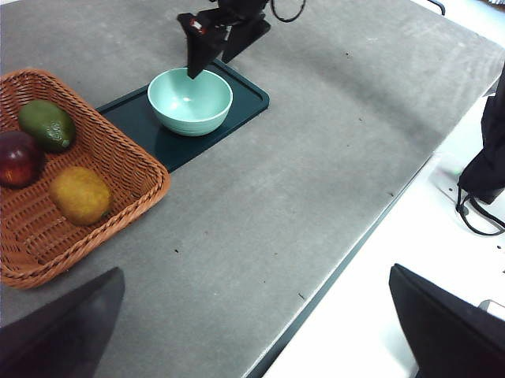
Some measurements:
Distance from the fingertips to the wicker basket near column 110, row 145: 389 mm.
Relative to the gripper, the green fruit near column 48, row 124 is on the left.
Relative to my fingers, the red fruit near column 16, row 158 is on my left.
The Euclidean distance from the gripper fingertips to the yellowish fruit is 340 mm.
In the pointing direction, the distance still to close between the jaws and the green fruit near column 48, row 124 is 341 mm.
